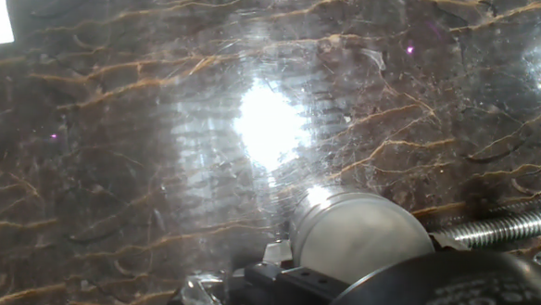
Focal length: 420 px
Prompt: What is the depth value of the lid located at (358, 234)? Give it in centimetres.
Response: 18.6 cm

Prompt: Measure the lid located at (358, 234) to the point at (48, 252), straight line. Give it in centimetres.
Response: 19.9 cm

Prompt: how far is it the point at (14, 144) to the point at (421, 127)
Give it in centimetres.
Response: 26.1 cm

